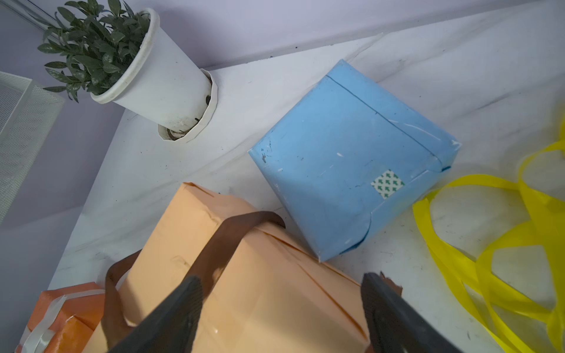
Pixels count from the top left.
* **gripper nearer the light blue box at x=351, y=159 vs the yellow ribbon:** The light blue box
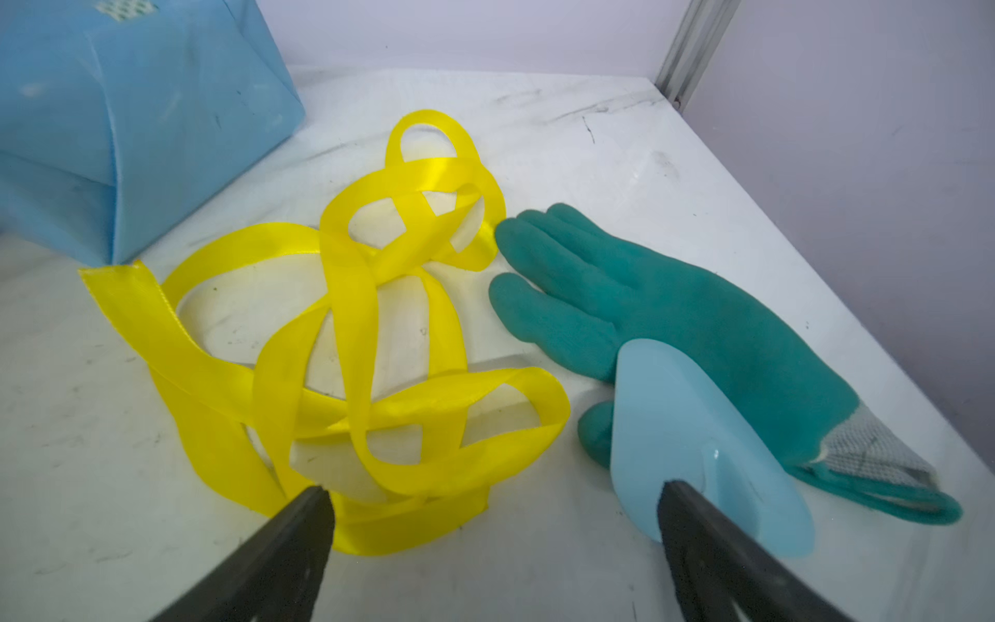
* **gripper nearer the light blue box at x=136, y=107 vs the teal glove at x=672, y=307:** The teal glove
